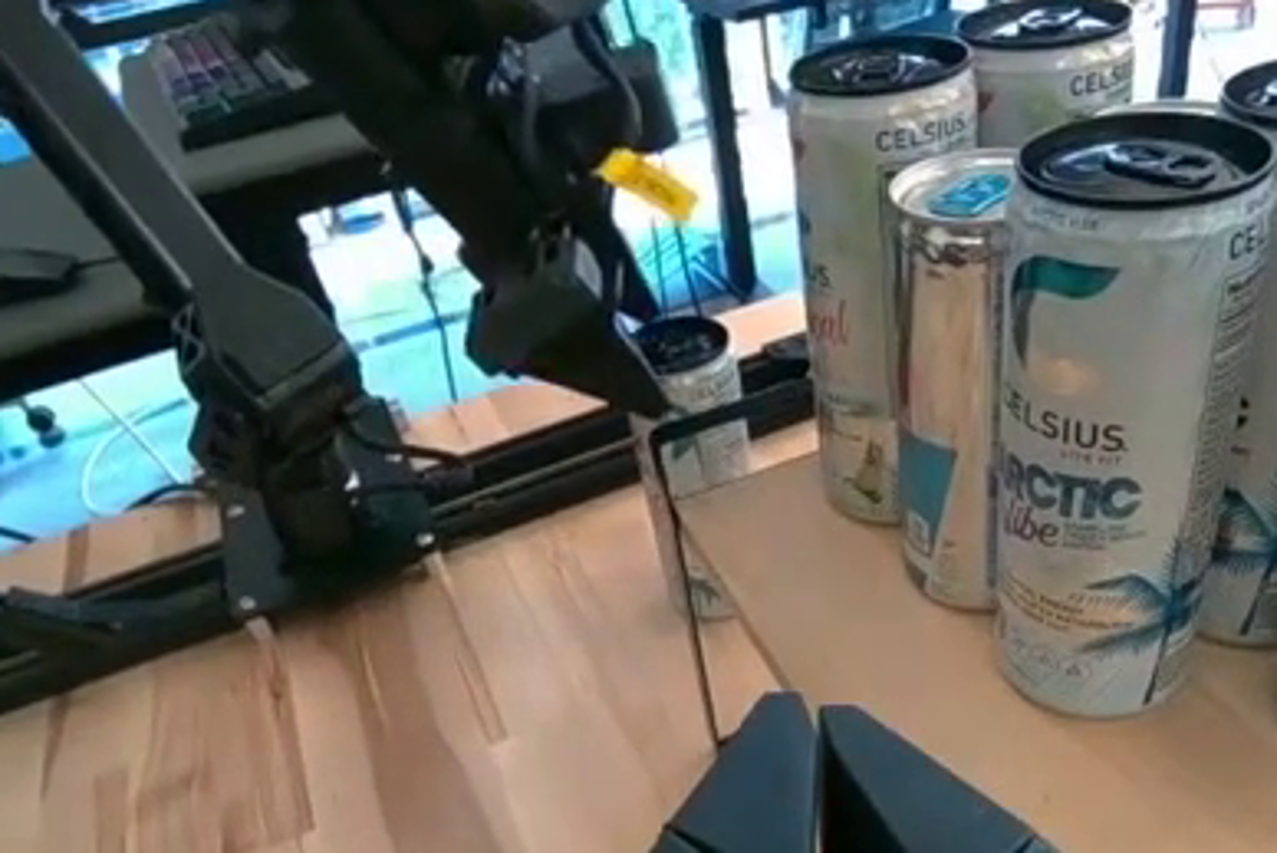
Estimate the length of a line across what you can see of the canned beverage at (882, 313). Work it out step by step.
Actual size ≈ 15.9 cm
Endpoints: (882, 37), (882, 522)
Apparent size = 522 - 37 = 485 px
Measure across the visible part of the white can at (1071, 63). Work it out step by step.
Actual size ≈ 4.7 cm
Endpoints: (977, 80), (1133, 52)
Apparent size = sqrt((1133 - 977)^2 + (80 - 52)^2) = 158 px
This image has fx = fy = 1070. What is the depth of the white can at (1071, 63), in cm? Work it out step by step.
Distance from the camera = focal length * actual size / apparent size = 1070 * 4.7 / 158 = 31.8 cm
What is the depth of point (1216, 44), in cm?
339.4
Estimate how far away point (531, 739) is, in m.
0.537
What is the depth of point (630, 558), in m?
0.644
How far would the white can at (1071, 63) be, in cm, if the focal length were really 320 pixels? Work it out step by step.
Distance from the camera = focal length * actual size / apparent size = 320 * 4.7 / 158 = 9.5 cm
